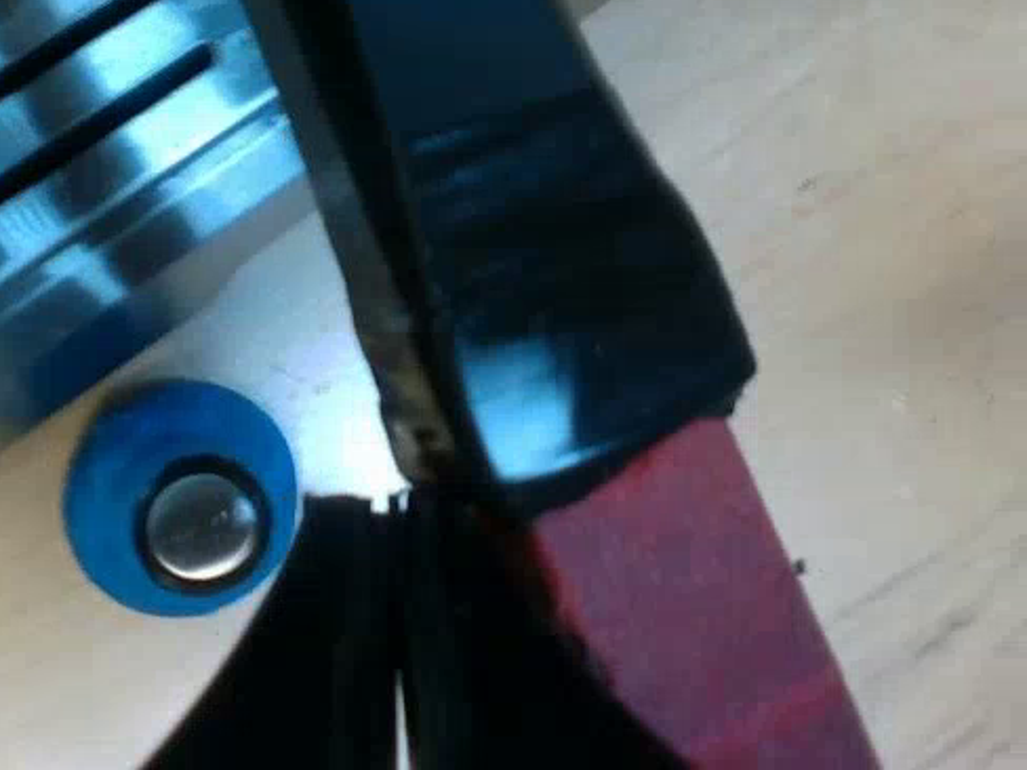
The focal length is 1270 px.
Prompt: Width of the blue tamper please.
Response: approx. 48 mm

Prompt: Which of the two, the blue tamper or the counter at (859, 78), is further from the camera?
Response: the counter

